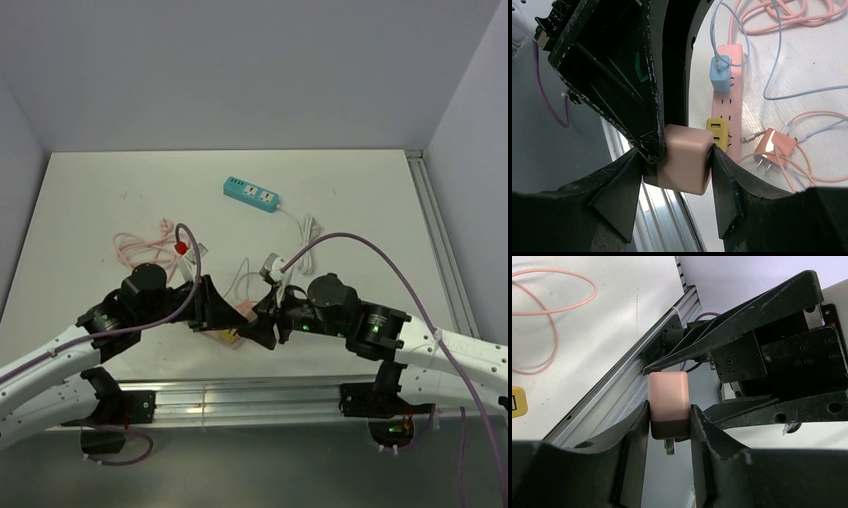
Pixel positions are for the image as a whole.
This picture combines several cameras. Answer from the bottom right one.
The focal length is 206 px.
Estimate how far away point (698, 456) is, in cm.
9.0
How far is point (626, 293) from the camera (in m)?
0.393
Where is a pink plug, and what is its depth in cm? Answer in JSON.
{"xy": [667, 393], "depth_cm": 13.3}
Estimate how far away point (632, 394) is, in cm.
40.8
